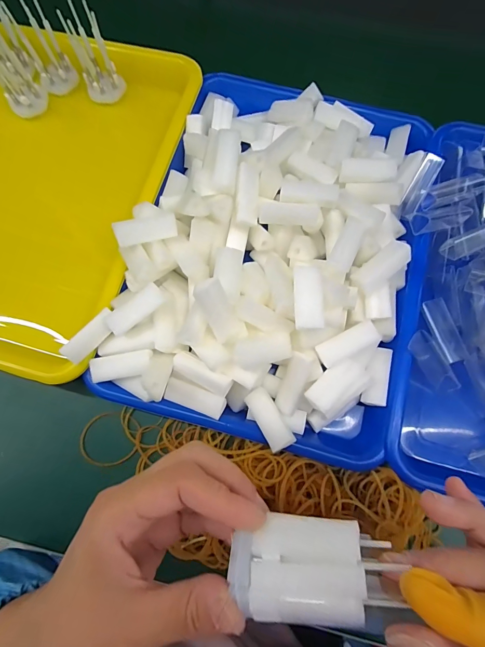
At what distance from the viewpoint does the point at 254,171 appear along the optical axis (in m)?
0.27

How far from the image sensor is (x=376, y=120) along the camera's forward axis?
33.7cm

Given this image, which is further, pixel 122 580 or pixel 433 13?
pixel 433 13

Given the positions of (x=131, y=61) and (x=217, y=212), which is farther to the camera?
(x=131, y=61)

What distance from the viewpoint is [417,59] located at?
59.1cm

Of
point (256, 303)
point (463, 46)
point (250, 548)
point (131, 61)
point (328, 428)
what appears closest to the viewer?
point (250, 548)

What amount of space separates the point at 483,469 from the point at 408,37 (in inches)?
27.37

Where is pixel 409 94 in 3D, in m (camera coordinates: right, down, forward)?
(0.302, -0.414, 0.616)

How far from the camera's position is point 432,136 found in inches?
12.74

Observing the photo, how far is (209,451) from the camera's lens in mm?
181

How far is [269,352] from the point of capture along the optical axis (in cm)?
24.4

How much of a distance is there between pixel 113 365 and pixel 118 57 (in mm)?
349

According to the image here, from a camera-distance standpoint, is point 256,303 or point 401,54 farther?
point 401,54

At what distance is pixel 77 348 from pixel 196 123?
0.754 ft

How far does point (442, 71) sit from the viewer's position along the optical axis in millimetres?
577

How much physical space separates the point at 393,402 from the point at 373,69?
0.68 meters

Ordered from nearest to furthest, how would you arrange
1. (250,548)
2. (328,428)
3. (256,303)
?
1. (250,548)
2. (256,303)
3. (328,428)

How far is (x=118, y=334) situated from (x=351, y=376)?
175mm

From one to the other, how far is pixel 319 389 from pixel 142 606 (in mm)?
158

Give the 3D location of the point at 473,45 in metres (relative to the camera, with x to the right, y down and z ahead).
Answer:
(0.367, -0.442, 0.540)

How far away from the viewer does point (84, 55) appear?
32.0cm

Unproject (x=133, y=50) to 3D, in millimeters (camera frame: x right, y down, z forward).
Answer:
(-121, -303, 377)

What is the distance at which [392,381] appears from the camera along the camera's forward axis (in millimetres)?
264
